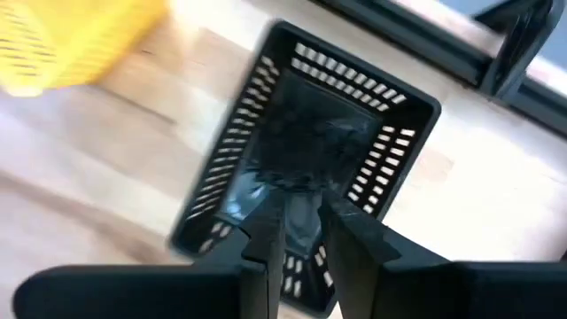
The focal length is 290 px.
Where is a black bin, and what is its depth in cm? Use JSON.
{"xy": [330, 123], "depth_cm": 22.1}
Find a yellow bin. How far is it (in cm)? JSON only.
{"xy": [59, 29], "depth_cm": 21.7}
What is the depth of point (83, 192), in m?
0.23
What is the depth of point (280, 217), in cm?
8.3
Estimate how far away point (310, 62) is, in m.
0.19
